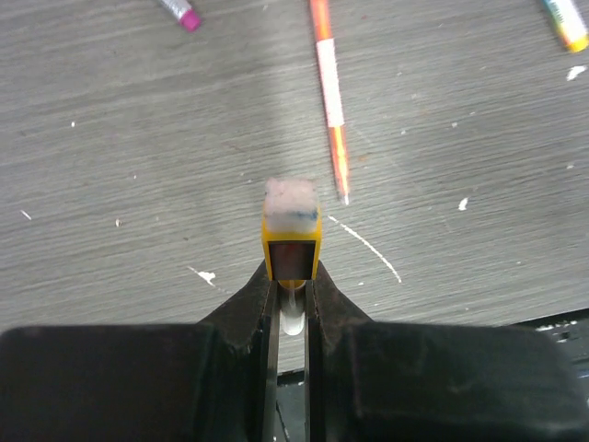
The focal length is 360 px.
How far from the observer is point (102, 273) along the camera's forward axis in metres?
0.25

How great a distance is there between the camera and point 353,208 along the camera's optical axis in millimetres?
249

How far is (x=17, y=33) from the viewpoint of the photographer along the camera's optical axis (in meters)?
0.20

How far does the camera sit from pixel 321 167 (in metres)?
0.24

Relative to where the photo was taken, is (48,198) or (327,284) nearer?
(327,284)

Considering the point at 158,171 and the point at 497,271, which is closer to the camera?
the point at 158,171

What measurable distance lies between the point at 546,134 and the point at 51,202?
330 mm

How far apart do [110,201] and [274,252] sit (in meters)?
0.19

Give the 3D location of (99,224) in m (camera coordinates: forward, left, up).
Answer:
(0.237, 0.129, -0.001)

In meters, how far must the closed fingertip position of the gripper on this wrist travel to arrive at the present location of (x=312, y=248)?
0.07

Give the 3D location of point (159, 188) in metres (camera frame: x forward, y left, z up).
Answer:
(0.232, 0.087, 0.022)

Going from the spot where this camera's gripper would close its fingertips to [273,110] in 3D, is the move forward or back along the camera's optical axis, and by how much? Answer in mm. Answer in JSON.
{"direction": "forward", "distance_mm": 72}

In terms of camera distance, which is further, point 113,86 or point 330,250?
point 330,250

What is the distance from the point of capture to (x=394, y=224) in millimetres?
256

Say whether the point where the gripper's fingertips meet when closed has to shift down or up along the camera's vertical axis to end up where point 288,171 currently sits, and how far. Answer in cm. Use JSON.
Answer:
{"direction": "up", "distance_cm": 5.0}

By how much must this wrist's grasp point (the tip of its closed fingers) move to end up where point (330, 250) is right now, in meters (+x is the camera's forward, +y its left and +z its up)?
(0.109, -0.028, -0.003)

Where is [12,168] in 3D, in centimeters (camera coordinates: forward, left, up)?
(22.0, 17.4, 3.3)

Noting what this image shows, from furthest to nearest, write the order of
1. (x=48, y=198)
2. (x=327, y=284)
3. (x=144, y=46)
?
(x=48, y=198)
(x=144, y=46)
(x=327, y=284)

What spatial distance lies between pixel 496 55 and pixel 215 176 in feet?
0.63

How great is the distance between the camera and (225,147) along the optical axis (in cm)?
22.7

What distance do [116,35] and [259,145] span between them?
10.0 centimetres

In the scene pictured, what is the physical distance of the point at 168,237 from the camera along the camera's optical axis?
24.5 cm

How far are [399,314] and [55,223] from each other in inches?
10.06

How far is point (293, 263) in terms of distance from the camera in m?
0.09

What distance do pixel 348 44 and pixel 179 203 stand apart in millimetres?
145

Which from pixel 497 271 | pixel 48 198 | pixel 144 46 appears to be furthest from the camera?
pixel 497 271

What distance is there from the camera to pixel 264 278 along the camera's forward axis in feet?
0.38
